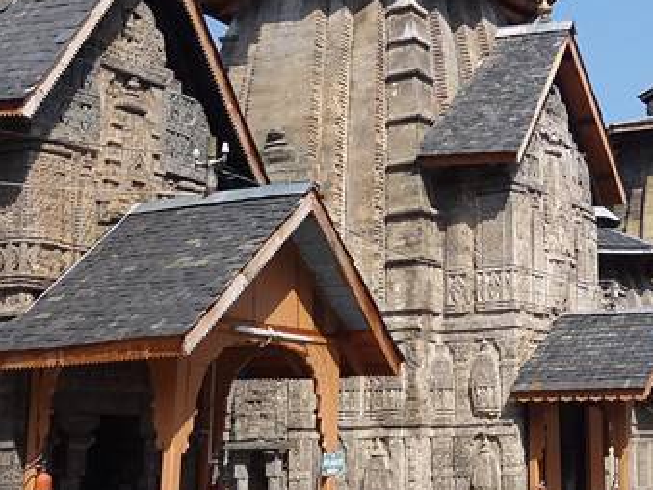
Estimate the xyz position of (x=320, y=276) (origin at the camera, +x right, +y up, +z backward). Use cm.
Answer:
(-7, -37, -1515)

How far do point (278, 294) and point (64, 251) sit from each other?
2.63 metres

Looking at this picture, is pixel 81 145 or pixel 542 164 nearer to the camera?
pixel 81 145

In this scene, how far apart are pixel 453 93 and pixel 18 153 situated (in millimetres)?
9763

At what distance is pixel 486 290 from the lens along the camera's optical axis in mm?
21147

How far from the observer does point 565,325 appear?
21772mm

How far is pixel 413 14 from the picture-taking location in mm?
22240

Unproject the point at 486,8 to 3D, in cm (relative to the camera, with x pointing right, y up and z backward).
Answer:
(303, 447, -2400)

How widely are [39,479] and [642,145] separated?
26.7 m

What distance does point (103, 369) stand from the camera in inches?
609

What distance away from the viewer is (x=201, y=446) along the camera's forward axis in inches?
683

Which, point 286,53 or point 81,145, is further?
point 286,53

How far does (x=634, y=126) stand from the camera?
36.3 m

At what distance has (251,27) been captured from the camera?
79.8ft

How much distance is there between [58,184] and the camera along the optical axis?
15.1 m

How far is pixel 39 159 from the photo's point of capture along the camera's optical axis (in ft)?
48.8

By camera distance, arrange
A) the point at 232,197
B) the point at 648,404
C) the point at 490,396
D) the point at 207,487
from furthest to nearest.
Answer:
the point at 648,404, the point at 490,396, the point at 207,487, the point at 232,197

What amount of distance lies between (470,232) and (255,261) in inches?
352

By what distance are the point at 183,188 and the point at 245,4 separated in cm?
823

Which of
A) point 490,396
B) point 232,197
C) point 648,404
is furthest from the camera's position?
point 648,404

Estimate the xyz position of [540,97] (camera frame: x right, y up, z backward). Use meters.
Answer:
(3.61, 2.49, -21.49)

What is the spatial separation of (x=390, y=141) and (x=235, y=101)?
4377 mm

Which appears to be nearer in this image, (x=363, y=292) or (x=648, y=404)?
(x=363, y=292)
